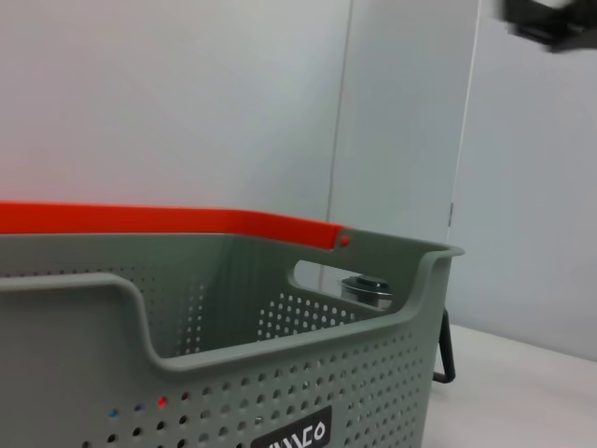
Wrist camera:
<question>Depth reading at the spot at pixel (92, 199)?</question>
<answer>467 millimeters</answer>
<question>Depth reading at the spot at pixel (532, 132)?</question>
<answer>896 millimeters</answer>
<question>Depth reading at the spot at pixel (140, 389)?</question>
<answer>216 millimeters</answer>
<question>Depth reading at the spot at pixel (367, 295)?</question>
<answer>616 millimeters</answer>
<question>Depth reading at the spot at pixel (567, 214)?</question>
<answer>867 millimeters</answer>
